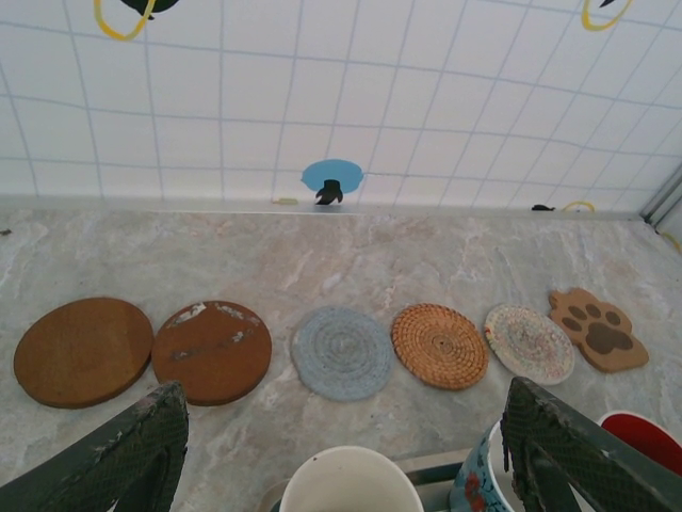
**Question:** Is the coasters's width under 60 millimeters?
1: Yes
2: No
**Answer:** 2: No

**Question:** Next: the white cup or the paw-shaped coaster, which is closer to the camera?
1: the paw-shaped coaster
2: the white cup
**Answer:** 2: the white cup

